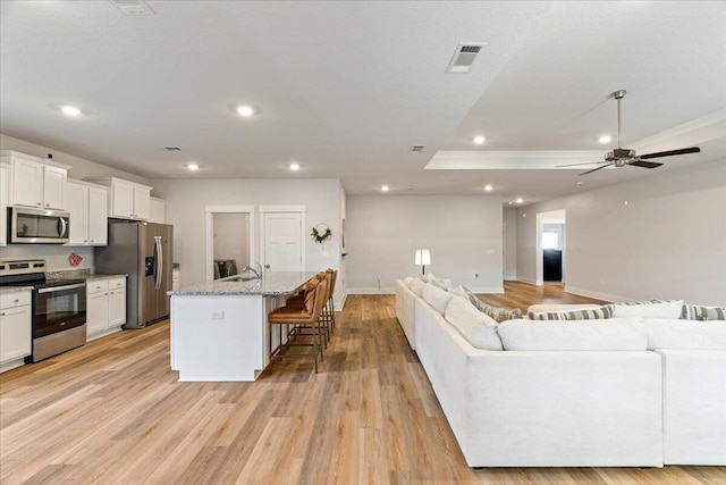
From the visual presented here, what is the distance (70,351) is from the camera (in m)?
4.21

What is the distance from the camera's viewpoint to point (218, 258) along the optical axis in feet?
30.7

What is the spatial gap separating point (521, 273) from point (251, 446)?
11.0m

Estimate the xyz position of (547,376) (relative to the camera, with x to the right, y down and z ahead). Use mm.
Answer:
(1058, 769, 1970)

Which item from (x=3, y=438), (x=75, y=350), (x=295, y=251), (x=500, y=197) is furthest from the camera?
(x=500, y=197)

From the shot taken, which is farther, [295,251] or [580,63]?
[295,251]

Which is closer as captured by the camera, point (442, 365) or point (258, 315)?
point (442, 365)

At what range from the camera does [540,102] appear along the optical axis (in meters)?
3.68

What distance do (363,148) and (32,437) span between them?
4.07 m

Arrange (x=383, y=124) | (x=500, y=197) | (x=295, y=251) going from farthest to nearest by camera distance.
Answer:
(x=500, y=197), (x=295, y=251), (x=383, y=124)

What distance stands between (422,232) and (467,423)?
733cm

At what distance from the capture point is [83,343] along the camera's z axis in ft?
14.4

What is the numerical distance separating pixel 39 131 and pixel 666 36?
6.02 m

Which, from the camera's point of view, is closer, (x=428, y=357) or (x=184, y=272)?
(x=428, y=357)

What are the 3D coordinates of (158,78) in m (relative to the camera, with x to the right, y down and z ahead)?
(-1.59, -1.27, 2.66)

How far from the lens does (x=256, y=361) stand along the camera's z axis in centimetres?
333

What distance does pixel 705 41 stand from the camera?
2561 millimetres

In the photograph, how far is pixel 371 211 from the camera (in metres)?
9.06

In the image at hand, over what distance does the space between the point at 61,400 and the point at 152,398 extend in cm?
74

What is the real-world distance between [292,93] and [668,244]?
6.98 meters

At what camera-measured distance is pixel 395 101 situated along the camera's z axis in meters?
3.02

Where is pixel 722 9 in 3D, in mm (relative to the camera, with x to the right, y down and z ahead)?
(2341, -1516, 2236)

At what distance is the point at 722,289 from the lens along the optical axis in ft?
17.2
